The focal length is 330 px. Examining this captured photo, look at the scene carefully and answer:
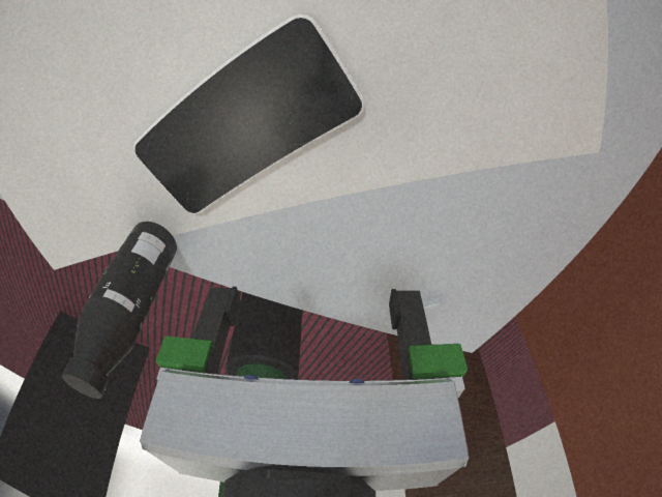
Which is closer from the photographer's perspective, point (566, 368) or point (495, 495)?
point (566, 368)

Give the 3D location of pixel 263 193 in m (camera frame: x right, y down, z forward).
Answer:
(-0.050, -0.041, 0.240)

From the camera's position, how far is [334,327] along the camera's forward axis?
1777mm

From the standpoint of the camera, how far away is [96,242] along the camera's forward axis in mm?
268

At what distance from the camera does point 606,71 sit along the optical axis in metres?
0.164

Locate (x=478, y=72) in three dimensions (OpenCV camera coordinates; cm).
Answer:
(9.6, -11.4, 18.0)

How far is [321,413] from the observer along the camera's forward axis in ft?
0.287

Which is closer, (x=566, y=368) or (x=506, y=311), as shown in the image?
(x=506, y=311)

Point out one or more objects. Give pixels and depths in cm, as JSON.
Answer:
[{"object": "bottle", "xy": [119, 307], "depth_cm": 18.9}, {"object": "phone", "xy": [250, 115], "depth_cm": 19.4}]

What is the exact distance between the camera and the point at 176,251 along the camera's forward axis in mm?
274

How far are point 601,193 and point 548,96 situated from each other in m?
0.120

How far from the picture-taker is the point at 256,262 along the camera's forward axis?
284 mm

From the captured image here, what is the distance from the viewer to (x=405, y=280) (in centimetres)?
29.9

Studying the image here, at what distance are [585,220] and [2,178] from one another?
1.907 ft

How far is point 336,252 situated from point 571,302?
0.407 metres

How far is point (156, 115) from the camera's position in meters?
0.197

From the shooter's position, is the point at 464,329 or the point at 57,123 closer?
the point at 57,123

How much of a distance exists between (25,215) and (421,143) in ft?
1.271
